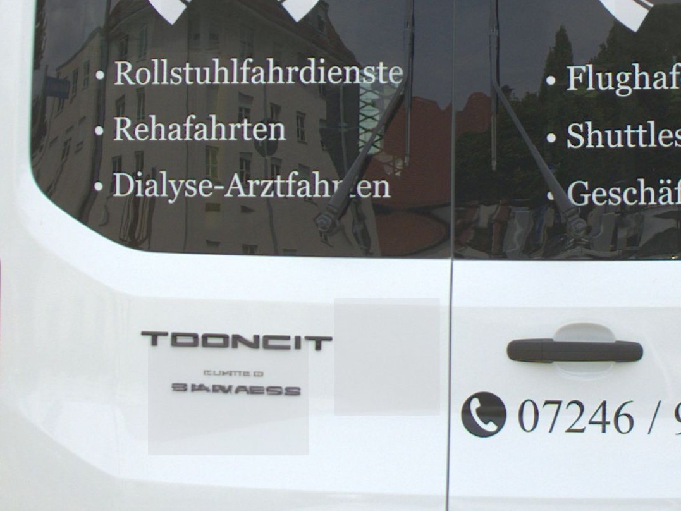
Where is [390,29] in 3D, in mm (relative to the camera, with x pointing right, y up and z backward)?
(89, 397, -3827)

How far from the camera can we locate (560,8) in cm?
386

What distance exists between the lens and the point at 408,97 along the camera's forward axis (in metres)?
3.83

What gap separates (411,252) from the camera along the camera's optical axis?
12.5 ft

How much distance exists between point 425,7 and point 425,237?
405 mm

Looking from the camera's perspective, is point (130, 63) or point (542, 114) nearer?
point (542, 114)

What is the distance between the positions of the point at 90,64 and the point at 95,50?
841 mm

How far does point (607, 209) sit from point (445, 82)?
36cm

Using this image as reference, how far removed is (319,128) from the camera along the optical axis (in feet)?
12.9

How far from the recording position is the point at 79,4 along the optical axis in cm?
406

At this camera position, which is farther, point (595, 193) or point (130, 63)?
point (130, 63)

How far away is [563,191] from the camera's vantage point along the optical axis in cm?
378

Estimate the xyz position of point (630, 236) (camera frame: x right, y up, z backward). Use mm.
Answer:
(512, 33, -3816)

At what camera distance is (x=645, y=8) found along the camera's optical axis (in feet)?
12.7

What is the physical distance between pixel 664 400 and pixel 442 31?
0.75m

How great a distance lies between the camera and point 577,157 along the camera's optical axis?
3.78 metres

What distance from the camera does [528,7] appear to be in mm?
3825

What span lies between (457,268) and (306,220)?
0.95ft

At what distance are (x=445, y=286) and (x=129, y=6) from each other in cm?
84

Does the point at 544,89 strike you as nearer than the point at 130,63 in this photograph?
Yes

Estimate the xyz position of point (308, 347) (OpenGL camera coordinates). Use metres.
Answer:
(-0.06, -0.16, -3.87)
